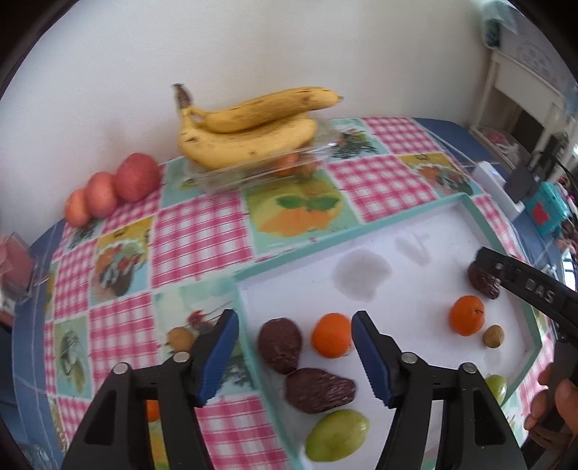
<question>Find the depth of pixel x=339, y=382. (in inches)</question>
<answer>Roughly 5.5 in from the viewpoint.</answer>
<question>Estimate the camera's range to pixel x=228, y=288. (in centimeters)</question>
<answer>It's 20.4 cm away.</answer>
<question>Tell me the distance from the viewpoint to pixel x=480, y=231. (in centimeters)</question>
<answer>I'd say 20.1 cm.</answer>
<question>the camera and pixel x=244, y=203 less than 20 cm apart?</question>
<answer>no</answer>
